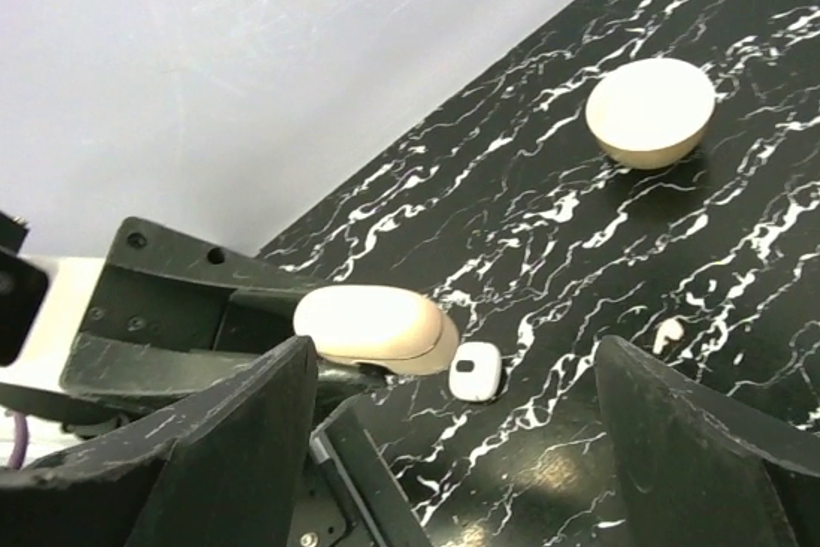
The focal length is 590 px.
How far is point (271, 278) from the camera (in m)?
0.232
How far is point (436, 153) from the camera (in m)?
0.700
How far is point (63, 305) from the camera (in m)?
0.239
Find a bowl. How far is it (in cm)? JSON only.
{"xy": [650, 108], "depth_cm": 58.2}
